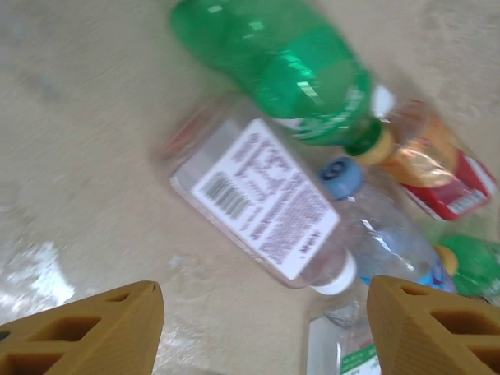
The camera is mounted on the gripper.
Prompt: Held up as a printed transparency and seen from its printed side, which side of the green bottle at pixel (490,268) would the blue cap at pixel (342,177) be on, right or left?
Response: left

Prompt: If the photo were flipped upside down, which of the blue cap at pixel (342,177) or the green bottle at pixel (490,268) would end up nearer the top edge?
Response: the green bottle

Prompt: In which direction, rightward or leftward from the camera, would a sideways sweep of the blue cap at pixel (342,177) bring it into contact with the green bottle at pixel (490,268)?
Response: rightward

